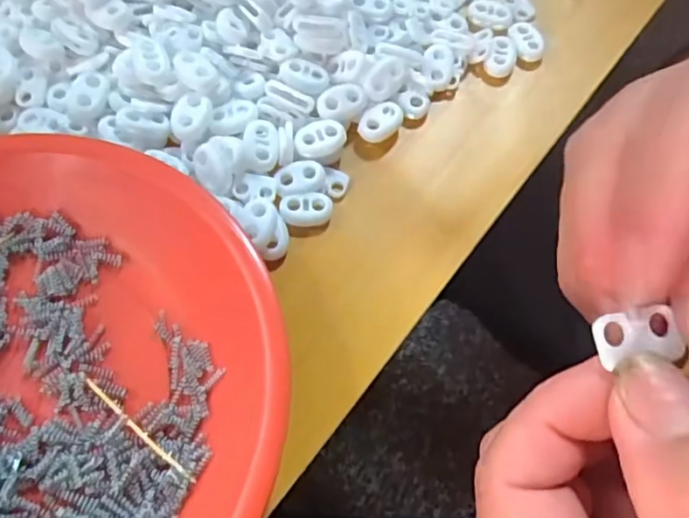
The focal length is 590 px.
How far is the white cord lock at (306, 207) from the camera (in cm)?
24.5
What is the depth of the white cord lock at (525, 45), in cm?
28.4
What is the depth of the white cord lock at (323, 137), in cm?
25.0
